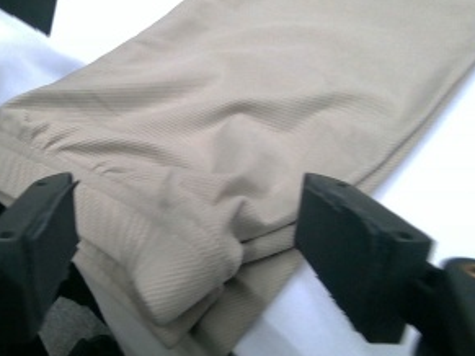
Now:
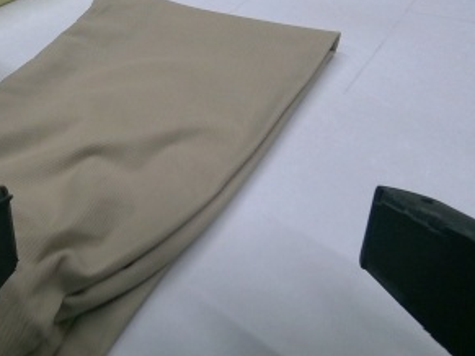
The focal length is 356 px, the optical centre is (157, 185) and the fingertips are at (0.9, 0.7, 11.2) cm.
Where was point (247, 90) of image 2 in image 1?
[403, 60]
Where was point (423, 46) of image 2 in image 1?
out of view
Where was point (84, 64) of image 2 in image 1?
[216, 24]
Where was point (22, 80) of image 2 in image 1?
[157, 35]
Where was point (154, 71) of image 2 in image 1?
[293, 34]
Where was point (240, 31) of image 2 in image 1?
out of view
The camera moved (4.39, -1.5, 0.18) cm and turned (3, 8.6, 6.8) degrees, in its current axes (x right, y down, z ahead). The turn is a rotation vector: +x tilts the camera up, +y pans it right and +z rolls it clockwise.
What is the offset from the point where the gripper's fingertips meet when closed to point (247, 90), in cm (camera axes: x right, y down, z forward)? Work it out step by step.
Match in image 1: (403, 60)
Lens distortion: small
Corrected for the turn = (403, 60) rotated by (-3, -8.6, -6.8) degrees = (314, 67)
Disparity in x = 314 - 247 = 67 px
Pixels from centre = 314 - 157 = 157 px
Depth = (focal length * move right - pixels from centre * move ahead) / disparity = (356 * 4.39 - 157 * 0.18) / 67 = (1562.84 - 28.26) / 67 = 1534.58 / 67 = 22.9 cm
Right of the camera = (x - centre x) * depth / focal length = (247 - 157) * 22.9 / 356 = 5.8 cm
Down from the camera = (y - centre y) * depth / focal length = (90 - 185) * 22.9 / 356 = -6.1 cm
Offset = (right, down, depth) - fingertips = (5.8, -6.1, 22.9) - (0.9, 0.7, 11.2) = (4.9, -6.8, 11.7) cm
Would the fingertips close on that exact spot? no
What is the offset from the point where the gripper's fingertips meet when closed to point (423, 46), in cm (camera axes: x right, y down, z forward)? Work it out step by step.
Match in image 1: out of view, so can't triangulate
Depth ≈ 24.3 cm
Right of the camera ≈ 18.4 cm
Down from the camera ≈ -9.6 cm
Offset = (right, down, depth) - fingertips = (18.4, -9.6, 24.3) - (0.9, 0.7, 11.2) = (17.5, -10.3, 13.1) cm
Would the fingertips close on that exact spot? no
